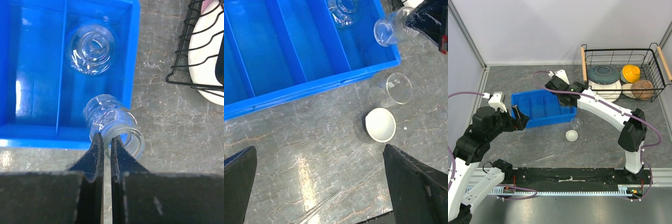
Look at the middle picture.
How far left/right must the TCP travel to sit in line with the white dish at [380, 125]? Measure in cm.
Right: 11.4 centimetres.
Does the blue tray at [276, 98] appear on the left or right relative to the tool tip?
Left.
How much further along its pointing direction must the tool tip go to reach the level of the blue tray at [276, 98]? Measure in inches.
5.8 inches.
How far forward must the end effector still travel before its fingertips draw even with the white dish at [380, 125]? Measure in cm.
20.6 centimetres.
